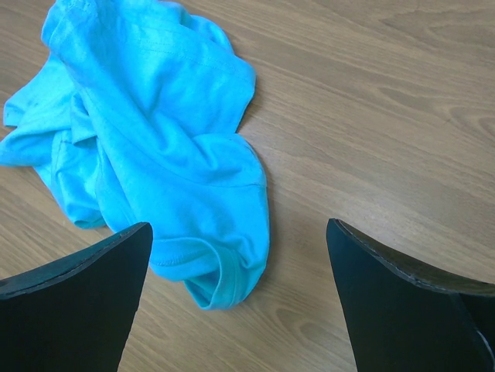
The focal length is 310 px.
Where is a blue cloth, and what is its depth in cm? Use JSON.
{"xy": [126, 120], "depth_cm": 23.9}
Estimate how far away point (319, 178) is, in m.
0.265
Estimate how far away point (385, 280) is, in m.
0.087
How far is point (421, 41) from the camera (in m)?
0.258
